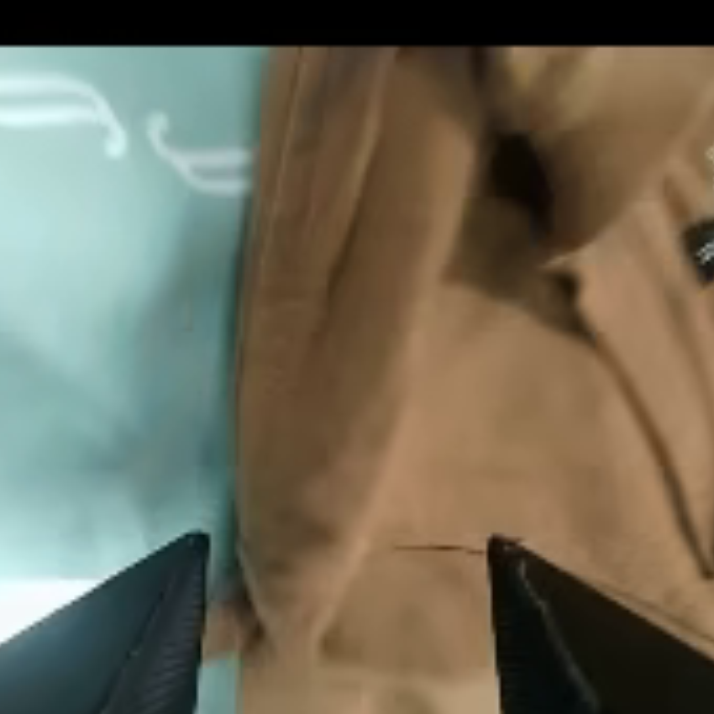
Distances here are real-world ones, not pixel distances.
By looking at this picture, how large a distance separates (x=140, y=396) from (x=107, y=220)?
0.105ft

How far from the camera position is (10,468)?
164mm

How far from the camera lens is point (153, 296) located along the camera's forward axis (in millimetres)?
169

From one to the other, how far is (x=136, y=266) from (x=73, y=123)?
0.082ft

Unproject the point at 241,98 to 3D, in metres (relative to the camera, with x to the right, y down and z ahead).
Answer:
(-0.019, -0.042, 0.166)

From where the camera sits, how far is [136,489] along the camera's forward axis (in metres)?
0.181

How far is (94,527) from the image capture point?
0.584 feet

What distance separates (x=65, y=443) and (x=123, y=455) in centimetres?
1.2

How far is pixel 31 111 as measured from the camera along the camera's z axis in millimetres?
146

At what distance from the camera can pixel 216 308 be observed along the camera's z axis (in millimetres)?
178

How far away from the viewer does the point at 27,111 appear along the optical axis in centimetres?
14.6

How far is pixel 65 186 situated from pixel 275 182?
0.038 metres

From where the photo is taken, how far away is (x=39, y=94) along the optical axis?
14.6 cm

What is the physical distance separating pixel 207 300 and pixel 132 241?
1.9 cm

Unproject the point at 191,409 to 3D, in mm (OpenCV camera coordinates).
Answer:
(-30, 9, 182)

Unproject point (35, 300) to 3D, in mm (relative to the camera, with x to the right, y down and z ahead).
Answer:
(-50, -9, 157)

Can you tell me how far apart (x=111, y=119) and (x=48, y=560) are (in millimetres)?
76

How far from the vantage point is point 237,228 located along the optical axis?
0.174m
